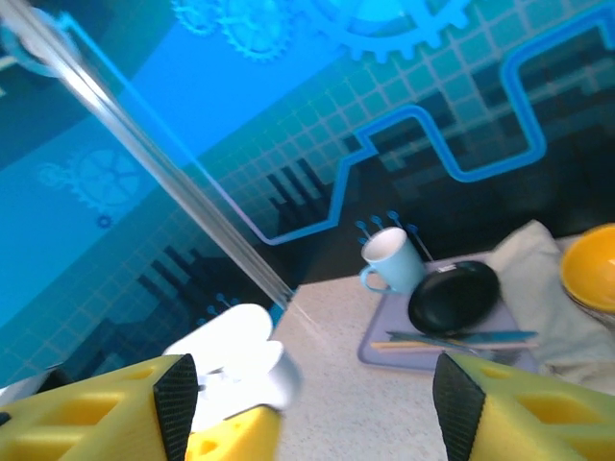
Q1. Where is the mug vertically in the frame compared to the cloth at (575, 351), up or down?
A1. up

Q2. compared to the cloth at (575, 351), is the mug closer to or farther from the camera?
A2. farther

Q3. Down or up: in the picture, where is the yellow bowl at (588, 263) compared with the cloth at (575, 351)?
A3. up

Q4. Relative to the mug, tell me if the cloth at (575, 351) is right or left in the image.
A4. right

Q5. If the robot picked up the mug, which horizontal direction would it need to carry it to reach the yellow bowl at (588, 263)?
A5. right

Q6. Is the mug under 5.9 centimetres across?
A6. nope

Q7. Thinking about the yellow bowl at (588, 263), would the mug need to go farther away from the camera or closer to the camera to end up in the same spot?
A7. closer

